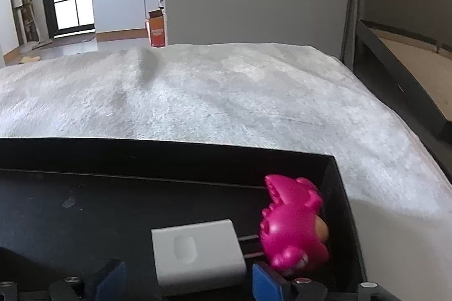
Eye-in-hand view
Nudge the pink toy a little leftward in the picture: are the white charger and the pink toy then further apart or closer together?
closer together

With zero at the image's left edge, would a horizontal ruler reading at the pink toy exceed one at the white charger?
yes

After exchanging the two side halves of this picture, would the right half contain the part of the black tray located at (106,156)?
yes

